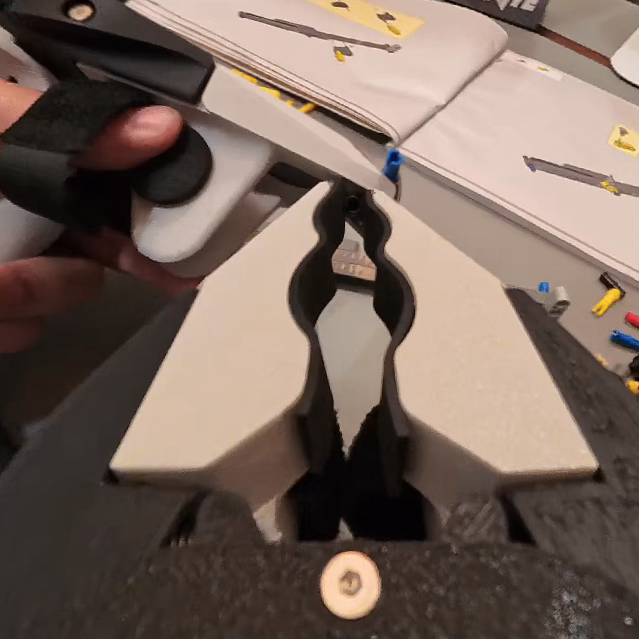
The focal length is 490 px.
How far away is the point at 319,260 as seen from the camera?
4.13 inches

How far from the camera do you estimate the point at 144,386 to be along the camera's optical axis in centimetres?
8.1

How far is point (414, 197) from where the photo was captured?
0.285 meters

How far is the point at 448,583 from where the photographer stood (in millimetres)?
53

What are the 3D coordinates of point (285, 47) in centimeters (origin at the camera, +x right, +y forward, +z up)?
(-2.4, 34.9, 20.9)

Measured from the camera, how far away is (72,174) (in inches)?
4.89

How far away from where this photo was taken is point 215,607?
0.054 m

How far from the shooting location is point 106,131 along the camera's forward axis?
0.434 ft

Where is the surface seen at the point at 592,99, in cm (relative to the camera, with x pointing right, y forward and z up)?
(22.2, 35.4, 17.8)

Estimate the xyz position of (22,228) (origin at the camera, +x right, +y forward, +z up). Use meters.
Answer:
(-0.089, 0.156, 0.030)

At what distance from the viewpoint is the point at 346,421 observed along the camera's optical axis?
0.212 meters

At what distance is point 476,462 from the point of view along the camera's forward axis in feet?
0.220
